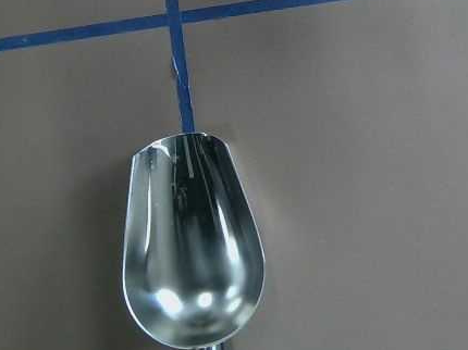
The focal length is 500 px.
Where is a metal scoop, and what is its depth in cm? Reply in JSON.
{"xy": [192, 245], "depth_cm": 35.4}
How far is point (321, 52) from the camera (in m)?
0.384
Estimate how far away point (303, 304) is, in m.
0.378
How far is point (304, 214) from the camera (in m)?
0.380
